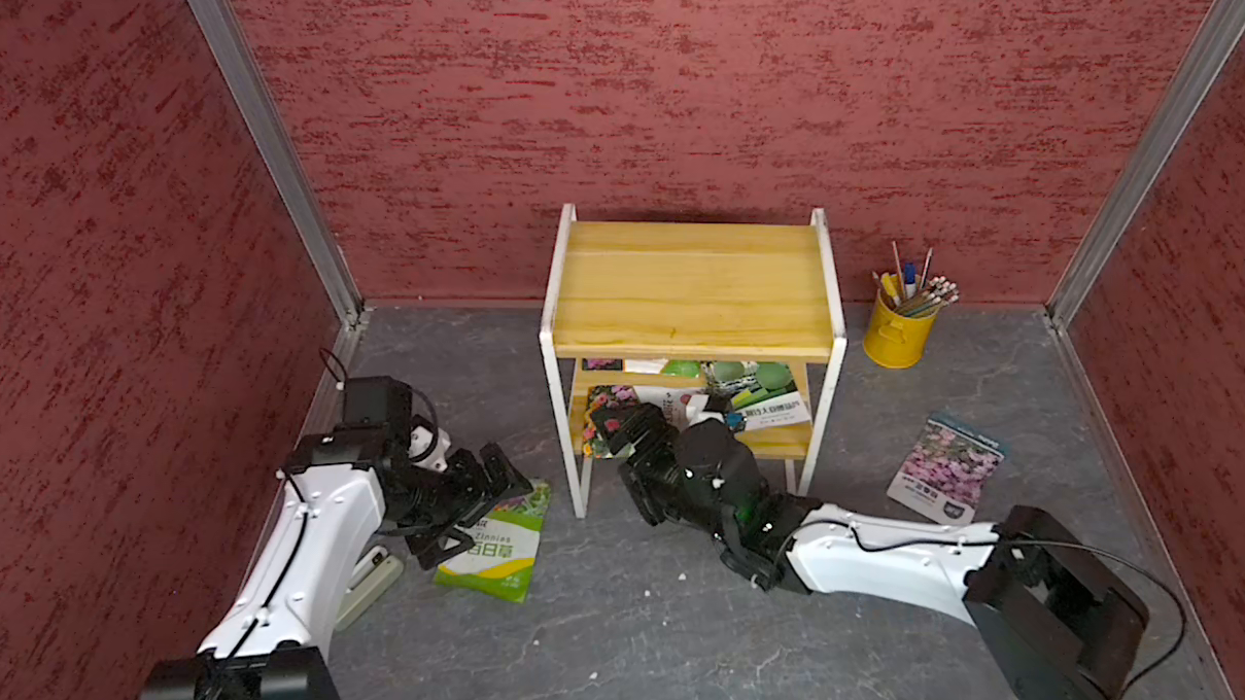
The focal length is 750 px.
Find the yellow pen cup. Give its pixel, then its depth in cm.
(900, 330), 108.8 cm
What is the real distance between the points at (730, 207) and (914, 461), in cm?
45.8
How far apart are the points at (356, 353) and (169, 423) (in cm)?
38.3
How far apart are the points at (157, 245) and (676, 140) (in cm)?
63.1
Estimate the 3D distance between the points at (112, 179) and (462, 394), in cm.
50.3
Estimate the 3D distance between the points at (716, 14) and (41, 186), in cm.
70.3
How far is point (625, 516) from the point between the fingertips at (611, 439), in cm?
17.2
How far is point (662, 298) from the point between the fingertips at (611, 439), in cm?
18.4
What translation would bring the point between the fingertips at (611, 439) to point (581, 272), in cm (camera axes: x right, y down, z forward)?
-2.8, -18.5, -5.1
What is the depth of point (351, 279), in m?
1.230
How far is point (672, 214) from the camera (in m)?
1.119
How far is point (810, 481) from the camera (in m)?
0.895
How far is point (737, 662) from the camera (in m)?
0.869
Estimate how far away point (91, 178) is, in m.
0.720
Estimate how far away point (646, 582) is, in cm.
93.0
